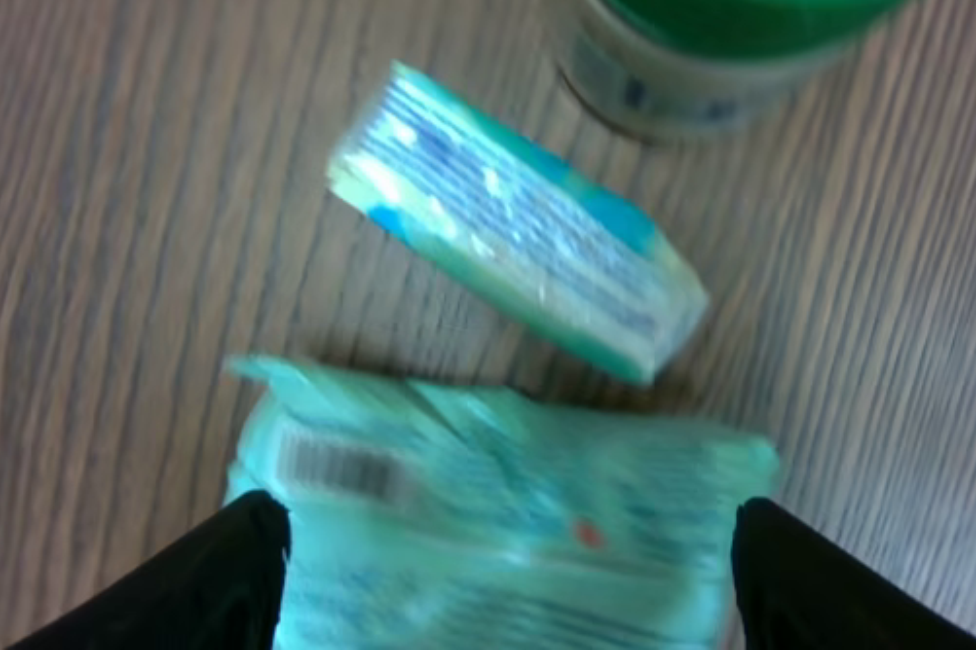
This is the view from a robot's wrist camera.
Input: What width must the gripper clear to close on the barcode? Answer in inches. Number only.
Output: 0.4
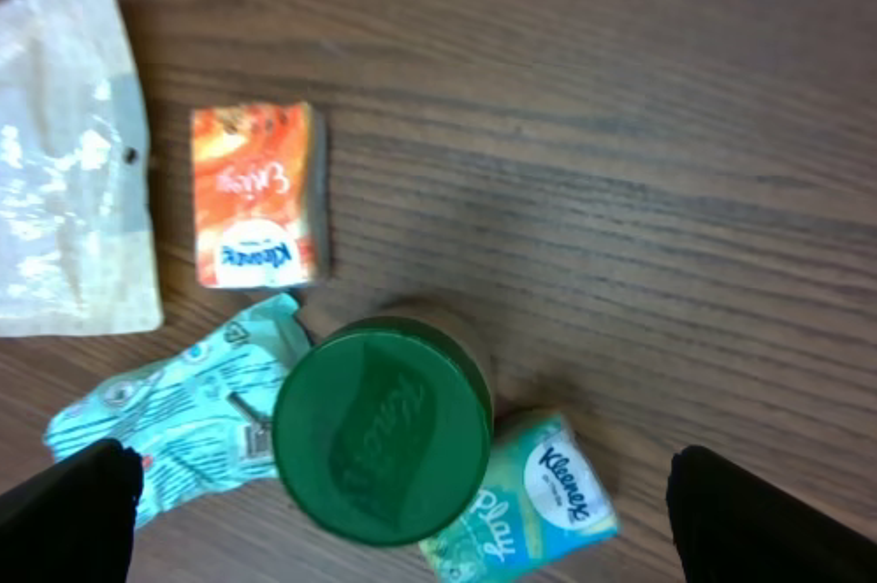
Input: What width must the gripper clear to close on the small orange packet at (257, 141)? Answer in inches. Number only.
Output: 2.0
